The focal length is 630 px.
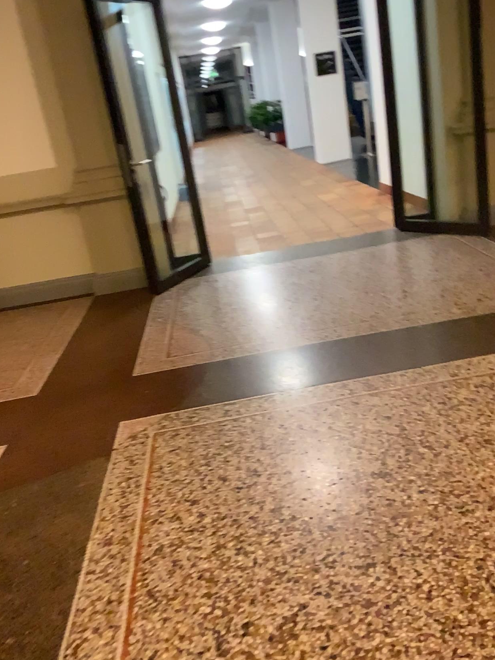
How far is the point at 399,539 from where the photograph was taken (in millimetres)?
1979

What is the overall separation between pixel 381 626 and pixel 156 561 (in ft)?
2.48

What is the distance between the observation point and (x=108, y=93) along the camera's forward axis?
4.72 m

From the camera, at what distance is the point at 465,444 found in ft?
7.83

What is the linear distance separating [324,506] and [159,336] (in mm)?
2164

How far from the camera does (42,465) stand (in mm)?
2800

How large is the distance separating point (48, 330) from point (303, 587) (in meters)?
3.38

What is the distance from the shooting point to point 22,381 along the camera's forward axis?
3802mm

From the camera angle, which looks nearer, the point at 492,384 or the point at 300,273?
the point at 492,384

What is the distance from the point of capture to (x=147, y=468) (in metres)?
2.62

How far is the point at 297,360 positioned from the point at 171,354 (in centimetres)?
82

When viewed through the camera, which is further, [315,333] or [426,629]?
[315,333]

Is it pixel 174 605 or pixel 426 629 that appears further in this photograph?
pixel 174 605

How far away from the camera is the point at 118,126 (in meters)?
4.79

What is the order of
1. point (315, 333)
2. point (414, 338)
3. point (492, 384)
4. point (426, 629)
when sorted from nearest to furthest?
point (426, 629), point (492, 384), point (414, 338), point (315, 333)

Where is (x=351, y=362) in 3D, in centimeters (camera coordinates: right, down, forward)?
(53, 17, 322)

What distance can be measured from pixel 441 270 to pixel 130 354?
2194 millimetres

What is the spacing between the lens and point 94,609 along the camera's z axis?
1.93m

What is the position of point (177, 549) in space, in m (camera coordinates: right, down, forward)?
(-0.23, 0.72, 2.12)

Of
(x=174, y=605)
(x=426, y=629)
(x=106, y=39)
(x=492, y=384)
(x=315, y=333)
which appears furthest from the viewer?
(x=106, y=39)

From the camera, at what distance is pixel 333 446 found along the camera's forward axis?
8.31 feet

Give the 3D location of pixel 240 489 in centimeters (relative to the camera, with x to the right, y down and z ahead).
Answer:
(-3, 59, 238)

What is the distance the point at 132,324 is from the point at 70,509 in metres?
2.20
